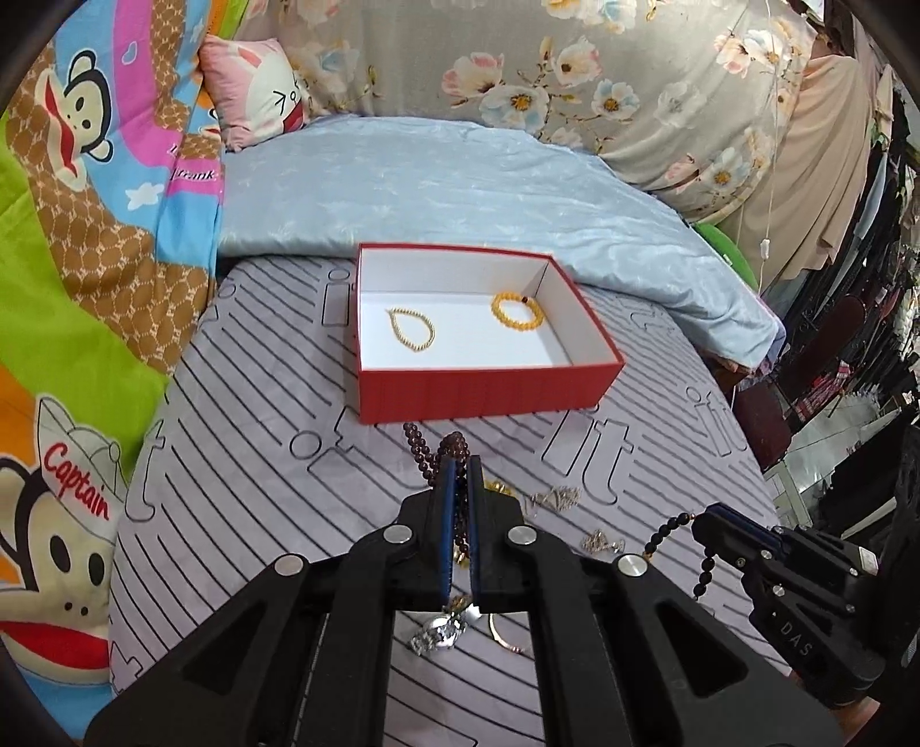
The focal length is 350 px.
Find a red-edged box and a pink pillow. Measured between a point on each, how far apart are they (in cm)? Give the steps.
Red-edged box: pixel (576, 372), depth: about 28.4 cm
Pink pillow: pixel (253, 118), depth: about 58.3 cm
Gap in the image plane: about 86.5 cm
Depth gap = 58.3 - 28.4 = 29.9 cm
Total distance = sqrt(gap in the image plane^2 + depth gap^2) = sqrt(86.5^2 + 29.9^2) = 91.5 cm
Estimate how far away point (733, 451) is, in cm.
33.5
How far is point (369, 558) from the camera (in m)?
0.070
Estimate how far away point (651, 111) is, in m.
0.833
